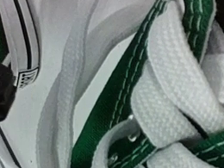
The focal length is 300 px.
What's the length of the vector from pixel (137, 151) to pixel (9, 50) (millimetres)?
156 millimetres
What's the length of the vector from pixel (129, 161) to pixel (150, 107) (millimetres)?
18 millimetres
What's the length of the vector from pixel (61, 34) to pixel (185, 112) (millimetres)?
141 millimetres
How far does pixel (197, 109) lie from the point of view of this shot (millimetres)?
63 millimetres
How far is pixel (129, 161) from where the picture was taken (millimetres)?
79 millimetres
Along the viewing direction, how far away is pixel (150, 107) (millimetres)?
70 millimetres
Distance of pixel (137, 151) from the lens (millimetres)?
78 millimetres
